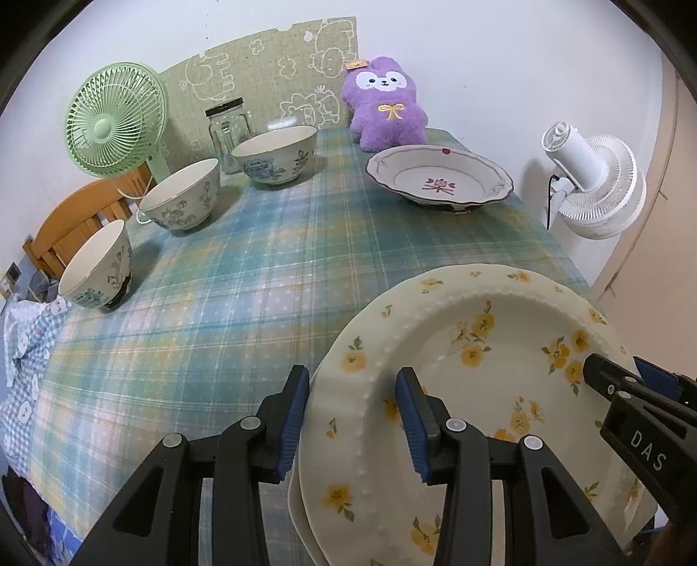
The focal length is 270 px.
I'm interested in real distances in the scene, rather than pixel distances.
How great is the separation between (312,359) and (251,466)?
0.115m

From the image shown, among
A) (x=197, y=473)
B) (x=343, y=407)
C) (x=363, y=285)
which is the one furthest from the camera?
(x=363, y=285)

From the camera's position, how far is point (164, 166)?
0.388 metres

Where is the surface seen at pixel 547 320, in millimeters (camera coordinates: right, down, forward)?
(120, 11, 133)

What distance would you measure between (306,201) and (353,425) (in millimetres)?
277

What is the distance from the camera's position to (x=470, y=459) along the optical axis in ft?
0.201

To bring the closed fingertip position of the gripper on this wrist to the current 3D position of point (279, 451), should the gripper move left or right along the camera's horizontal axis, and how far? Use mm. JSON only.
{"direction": "left", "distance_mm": 22}

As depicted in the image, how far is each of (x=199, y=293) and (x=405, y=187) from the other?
25.7 cm

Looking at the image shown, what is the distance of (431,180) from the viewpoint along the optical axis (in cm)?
30.5

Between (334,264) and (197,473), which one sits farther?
(334,264)

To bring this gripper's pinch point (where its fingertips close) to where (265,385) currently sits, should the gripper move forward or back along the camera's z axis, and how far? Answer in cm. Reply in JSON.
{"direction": "forward", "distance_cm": 3.6}

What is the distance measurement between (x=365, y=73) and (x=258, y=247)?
383 millimetres

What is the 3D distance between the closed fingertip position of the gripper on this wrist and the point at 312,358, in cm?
5.3

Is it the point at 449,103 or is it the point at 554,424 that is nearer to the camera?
the point at 554,424

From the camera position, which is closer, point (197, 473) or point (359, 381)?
point (197, 473)

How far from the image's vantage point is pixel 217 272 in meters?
0.245

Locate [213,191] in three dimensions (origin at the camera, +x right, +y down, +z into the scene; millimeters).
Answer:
(-175, -142, 286)

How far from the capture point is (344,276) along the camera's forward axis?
0.221 meters

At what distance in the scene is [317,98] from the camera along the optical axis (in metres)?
0.436

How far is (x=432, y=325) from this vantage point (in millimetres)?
137

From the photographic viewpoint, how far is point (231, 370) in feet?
0.576

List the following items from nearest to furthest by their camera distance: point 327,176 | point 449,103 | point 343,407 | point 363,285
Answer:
point 343,407
point 363,285
point 327,176
point 449,103

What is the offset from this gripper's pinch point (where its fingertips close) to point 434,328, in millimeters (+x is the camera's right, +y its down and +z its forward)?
(45, -21, 8)

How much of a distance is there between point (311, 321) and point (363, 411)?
10.0 cm

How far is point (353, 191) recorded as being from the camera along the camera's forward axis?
1.028 ft

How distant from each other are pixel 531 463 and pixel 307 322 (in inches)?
6.63

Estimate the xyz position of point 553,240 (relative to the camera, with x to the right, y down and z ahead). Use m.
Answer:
(0.222, -0.069, 0.228)
